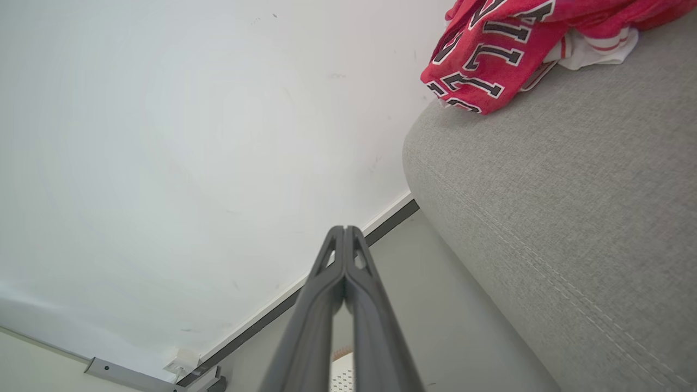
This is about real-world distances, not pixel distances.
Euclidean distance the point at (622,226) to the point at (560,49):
17.1 centimeters.
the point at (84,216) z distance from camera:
65.1 centimeters.
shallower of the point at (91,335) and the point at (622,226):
The point at (622,226).
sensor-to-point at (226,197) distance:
68.5 centimeters.
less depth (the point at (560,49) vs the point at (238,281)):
The point at (560,49).
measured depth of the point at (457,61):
24.8 centimeters.
